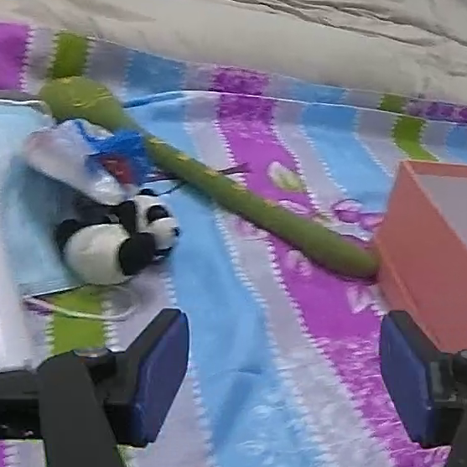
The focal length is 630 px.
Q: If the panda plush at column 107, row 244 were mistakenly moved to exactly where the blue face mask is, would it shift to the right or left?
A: left
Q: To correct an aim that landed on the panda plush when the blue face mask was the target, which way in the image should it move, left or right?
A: left
